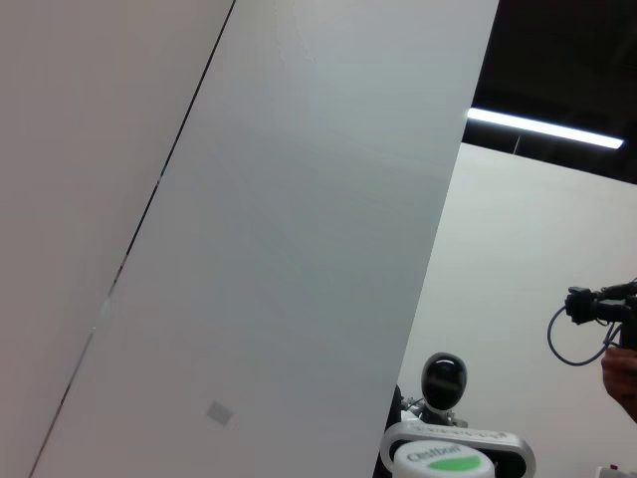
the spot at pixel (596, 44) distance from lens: 3.54 m
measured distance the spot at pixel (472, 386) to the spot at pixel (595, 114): 2.23 m
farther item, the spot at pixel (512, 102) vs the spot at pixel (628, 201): the spot at pixel (512, 102)
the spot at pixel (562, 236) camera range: 3.39 m
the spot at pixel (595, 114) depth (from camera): 4.17 m
